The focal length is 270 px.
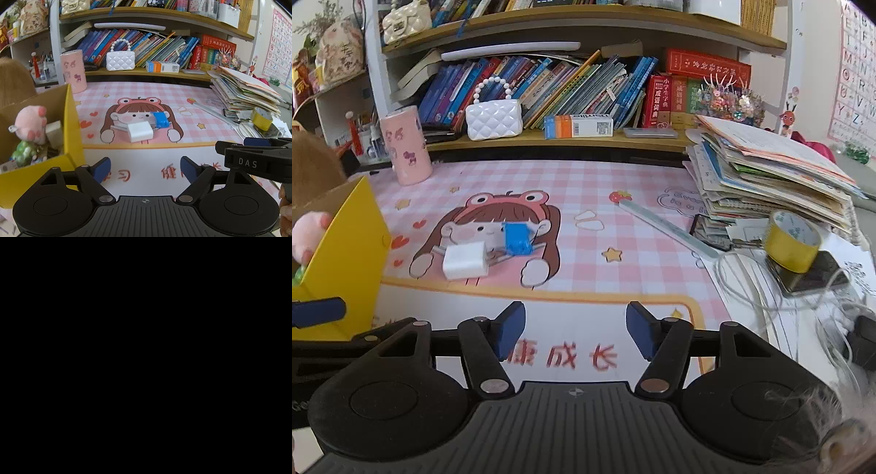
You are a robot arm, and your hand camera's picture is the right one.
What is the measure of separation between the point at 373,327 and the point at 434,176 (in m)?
0.383

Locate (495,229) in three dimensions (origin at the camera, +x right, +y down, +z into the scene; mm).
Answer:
(-113, -19, 380)

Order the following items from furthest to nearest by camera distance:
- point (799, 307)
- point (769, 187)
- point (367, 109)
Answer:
point (367, 109) → point (769, 187) → point (799, 307)

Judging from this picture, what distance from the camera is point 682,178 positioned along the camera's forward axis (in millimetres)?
495

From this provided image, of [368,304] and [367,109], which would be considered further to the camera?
[367,109]

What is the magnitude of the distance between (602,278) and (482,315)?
0.455 ft

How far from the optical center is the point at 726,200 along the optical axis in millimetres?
357

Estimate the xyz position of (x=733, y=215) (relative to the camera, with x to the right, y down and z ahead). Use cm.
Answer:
(24.8, -4.1, 37.3)

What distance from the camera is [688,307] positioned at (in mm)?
270

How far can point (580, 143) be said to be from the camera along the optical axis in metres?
0.547

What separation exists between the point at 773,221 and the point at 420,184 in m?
0.636

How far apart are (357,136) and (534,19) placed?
0.572m

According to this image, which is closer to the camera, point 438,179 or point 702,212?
point 702,212

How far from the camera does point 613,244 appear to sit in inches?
13.77

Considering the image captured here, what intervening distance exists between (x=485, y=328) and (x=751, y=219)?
40.4cm

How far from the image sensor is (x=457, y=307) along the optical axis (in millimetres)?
275

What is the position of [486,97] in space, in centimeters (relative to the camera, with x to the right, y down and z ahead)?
(-19.9, -33.0, 53.2)

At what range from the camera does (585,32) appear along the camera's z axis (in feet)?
1.599

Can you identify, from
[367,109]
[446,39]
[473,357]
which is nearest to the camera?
[473,357]

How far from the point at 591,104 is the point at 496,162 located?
247 mm

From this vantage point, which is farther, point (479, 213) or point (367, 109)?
point (367, 109)

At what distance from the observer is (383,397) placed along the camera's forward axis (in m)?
0.043

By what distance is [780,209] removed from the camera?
0.308 meters
